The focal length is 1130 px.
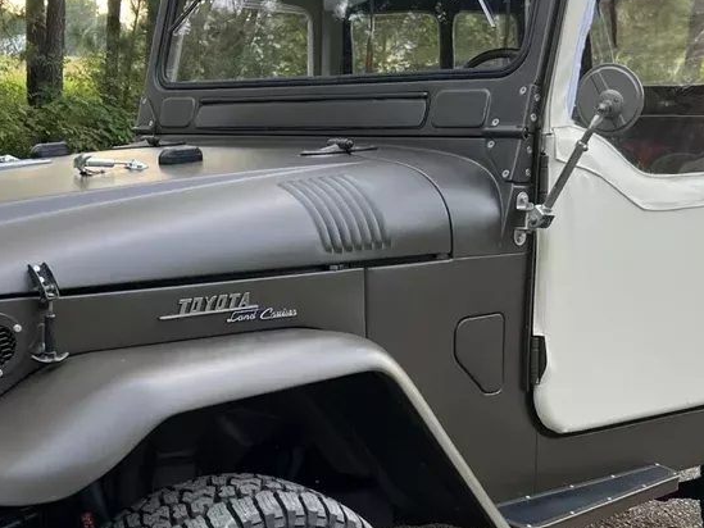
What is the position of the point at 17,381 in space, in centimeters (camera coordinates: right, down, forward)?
(-62, 22, 205)

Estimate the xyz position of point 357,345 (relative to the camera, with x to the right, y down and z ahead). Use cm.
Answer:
(1, 17, 233)

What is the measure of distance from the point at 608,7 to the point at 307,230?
1071mm

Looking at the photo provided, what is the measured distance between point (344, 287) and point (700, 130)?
4.35 ft

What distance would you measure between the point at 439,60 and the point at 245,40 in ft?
2.44

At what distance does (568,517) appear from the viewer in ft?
9.18

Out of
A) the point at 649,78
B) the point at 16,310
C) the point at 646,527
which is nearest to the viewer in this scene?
the point at 16,310

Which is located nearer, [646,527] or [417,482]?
[417,482]

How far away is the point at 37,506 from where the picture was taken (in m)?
2.33

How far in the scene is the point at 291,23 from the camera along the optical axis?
11.3 ft

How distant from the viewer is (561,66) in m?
2.78

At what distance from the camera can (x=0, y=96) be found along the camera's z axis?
1806cm

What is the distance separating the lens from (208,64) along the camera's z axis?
12.0 feet

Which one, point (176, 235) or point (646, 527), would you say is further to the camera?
point (646, 527)

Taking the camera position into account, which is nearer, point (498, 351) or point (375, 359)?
point (375, 359)

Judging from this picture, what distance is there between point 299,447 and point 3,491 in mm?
990

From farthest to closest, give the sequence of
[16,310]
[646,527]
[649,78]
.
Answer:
[646,527], [649,78], [16,310]

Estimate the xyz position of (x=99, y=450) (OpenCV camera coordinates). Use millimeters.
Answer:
(-426, 314, 1863)

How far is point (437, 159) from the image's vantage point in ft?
9.37

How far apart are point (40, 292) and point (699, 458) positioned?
2.09 metres

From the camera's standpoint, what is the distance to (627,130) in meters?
2.92

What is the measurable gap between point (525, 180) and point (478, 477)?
73 centimetres

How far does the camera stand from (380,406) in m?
2.43
